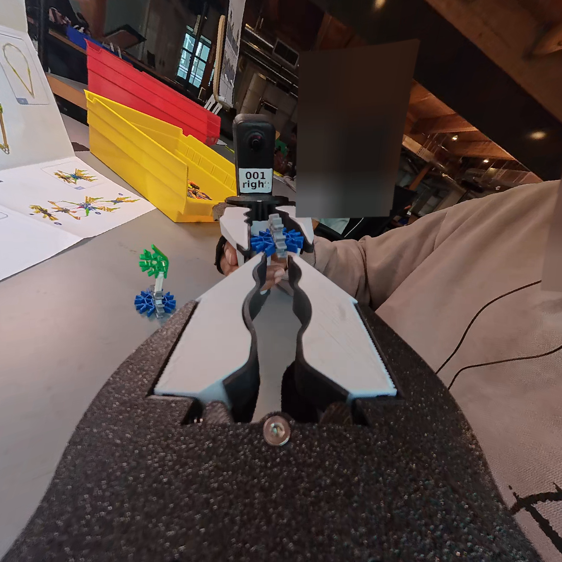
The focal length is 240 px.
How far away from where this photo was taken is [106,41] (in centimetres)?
236.9

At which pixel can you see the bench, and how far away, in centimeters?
[61,349], 17.4 centimeters

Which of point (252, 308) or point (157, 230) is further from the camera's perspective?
point (157, 230)

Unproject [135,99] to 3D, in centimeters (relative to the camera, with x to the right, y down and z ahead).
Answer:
(-35.7, -44.4, 57.7)

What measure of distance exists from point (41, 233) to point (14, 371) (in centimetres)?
16.7

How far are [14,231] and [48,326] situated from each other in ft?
0.435

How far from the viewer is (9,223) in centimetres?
24.1

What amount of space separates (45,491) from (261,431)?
0.504 ft

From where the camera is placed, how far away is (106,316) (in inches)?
8.35

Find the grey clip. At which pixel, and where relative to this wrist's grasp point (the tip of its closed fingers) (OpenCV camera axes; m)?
(277, 234), offset (-0.002, -0.017, 0.006)

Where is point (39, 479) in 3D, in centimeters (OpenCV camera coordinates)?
(-12.5, 10.3, 12.3)

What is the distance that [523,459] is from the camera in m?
0.173

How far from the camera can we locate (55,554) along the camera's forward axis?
3.7 centimetres

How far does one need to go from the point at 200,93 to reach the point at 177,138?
17.391 feet

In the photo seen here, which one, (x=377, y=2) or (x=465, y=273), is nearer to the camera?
(x=465, y=273)

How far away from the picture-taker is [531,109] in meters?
3.251

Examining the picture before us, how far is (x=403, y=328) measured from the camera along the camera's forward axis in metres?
0.296

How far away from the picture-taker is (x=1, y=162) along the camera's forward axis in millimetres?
295

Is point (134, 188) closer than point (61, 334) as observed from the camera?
No
